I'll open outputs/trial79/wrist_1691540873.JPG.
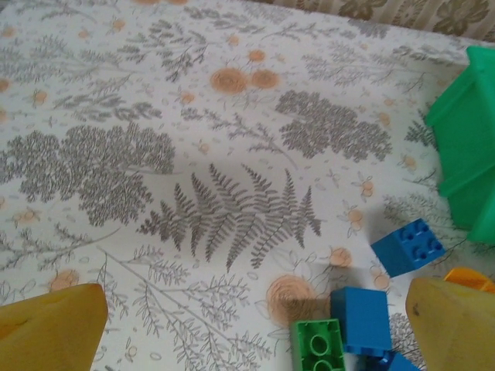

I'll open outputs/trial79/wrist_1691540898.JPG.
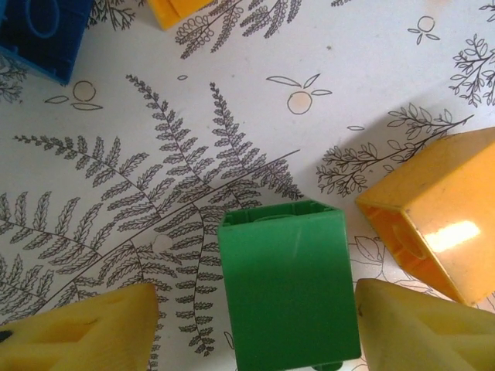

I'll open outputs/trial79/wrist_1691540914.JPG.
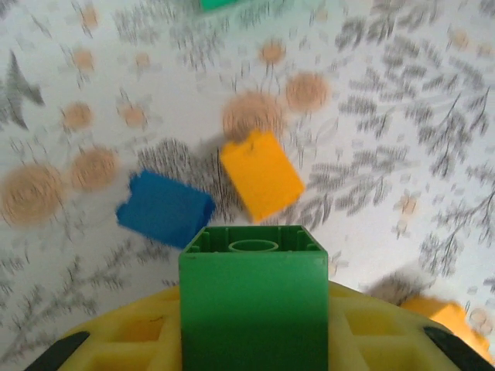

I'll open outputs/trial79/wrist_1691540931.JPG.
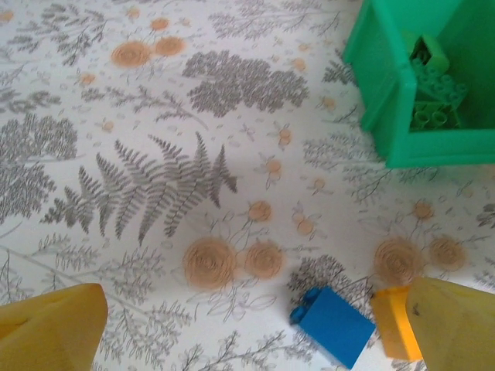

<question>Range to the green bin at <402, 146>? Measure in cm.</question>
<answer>23.2 cm</answer>
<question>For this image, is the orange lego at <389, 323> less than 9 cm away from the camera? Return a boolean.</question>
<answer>False</answer>
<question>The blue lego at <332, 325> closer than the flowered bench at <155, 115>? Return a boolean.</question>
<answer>True</answer>
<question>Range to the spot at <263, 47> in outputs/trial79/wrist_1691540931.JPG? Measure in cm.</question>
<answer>33.2 cm</answer>
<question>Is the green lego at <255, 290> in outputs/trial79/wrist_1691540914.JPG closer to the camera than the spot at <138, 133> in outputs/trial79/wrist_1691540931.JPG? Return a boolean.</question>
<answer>True</answer>
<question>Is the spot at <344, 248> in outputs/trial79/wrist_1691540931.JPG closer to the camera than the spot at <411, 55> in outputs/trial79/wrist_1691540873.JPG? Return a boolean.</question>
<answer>True</answer>
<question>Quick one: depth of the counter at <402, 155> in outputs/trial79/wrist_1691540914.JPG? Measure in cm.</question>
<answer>19.3 cm</answer>
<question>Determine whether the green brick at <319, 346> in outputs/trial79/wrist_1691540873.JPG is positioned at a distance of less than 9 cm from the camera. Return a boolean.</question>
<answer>False</answer>
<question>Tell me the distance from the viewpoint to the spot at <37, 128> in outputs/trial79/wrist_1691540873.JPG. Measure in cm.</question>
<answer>28.5 cm</answer>
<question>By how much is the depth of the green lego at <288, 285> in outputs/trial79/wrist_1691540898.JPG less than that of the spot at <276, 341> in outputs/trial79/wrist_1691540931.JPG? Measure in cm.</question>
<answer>13.2 cm</answer>
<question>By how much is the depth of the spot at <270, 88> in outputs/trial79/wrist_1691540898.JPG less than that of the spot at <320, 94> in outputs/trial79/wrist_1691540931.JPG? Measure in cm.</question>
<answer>20.4 cm</answer>
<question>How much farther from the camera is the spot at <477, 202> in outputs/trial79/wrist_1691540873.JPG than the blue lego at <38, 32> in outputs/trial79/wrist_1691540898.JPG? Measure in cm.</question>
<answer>17.0 cm</answer>
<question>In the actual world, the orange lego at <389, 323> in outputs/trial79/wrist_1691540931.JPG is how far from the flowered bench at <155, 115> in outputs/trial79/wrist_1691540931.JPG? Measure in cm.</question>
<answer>25.6 cm</answer>
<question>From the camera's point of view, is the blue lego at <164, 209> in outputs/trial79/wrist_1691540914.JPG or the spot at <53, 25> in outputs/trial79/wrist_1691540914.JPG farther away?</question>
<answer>The spot at <53, 25> in outputs/trial79/wrist_1691540914.JPG</answer>
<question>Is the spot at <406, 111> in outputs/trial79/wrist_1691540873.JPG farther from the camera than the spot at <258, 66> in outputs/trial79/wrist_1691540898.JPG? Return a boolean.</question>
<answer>True</answer>
